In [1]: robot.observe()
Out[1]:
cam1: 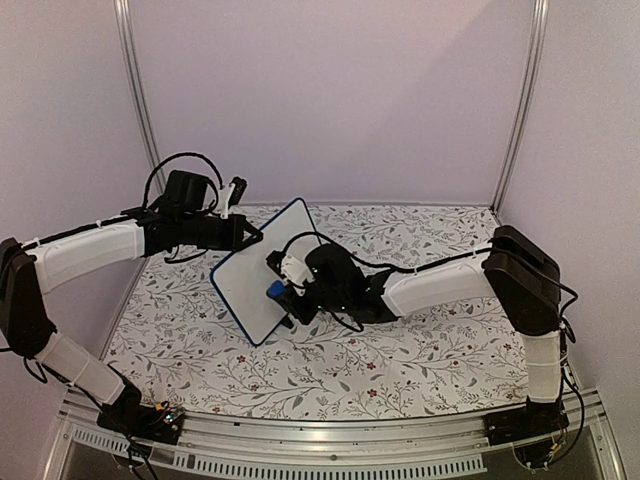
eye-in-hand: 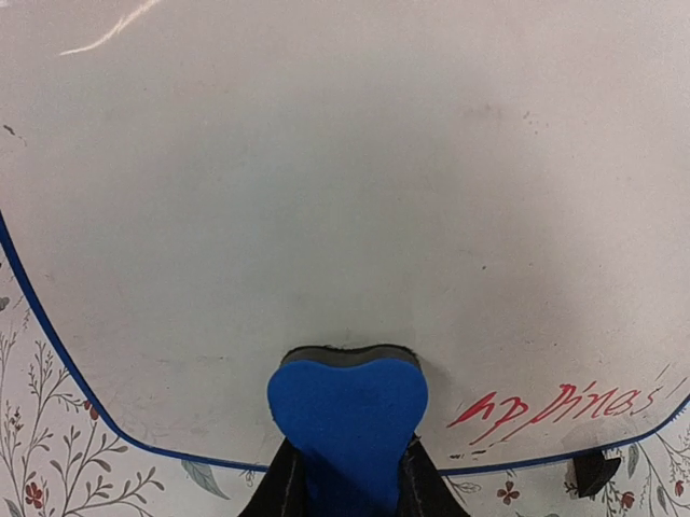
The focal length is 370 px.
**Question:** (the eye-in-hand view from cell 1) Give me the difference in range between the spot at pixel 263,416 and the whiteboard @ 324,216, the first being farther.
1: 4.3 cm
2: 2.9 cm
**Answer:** 1: 4.3 cm

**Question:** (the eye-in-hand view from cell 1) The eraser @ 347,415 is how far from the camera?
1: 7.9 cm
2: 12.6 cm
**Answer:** 1: 7.9 cm

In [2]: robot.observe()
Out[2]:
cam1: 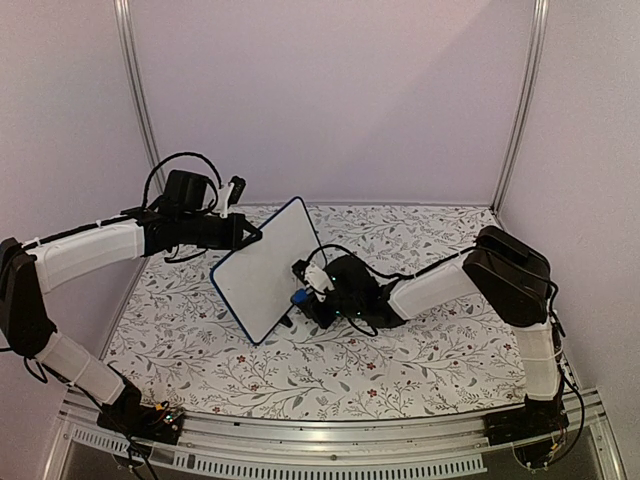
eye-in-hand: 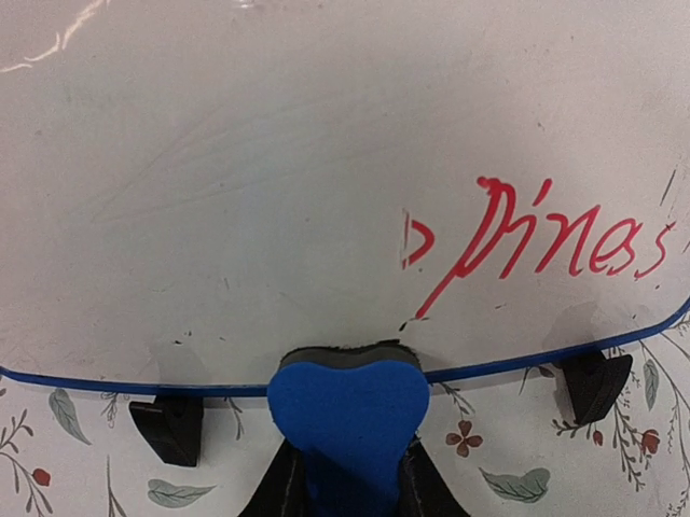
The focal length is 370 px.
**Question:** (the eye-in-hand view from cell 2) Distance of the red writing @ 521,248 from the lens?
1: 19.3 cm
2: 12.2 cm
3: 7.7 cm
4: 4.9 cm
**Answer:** 3: 7.7 cm

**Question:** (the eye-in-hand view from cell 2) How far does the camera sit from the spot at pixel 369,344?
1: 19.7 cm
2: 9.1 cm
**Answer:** 2: 9.1 cm

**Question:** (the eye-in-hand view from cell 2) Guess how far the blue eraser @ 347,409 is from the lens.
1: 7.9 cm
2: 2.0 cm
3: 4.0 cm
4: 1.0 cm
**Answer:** 1: 7.9 cm

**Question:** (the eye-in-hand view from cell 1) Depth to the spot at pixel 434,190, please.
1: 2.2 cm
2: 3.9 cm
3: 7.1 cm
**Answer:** 3: 7.1 cm

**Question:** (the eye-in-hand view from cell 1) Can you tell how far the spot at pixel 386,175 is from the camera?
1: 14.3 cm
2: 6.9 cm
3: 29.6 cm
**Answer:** 2: 6.9 cm

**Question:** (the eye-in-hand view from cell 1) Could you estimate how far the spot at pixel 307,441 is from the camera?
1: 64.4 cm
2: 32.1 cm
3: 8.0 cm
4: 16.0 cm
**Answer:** 3: 8.0 cm

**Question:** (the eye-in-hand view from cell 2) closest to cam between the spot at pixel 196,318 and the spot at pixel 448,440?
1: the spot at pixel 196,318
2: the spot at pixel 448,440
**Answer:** 1: the spot at pixel 196,318

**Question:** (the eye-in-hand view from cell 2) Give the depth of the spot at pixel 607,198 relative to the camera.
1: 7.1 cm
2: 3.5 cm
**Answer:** 1: 7.1 cm

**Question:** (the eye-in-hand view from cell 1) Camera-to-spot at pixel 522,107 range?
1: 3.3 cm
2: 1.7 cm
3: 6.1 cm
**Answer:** 3: 6.1 cm

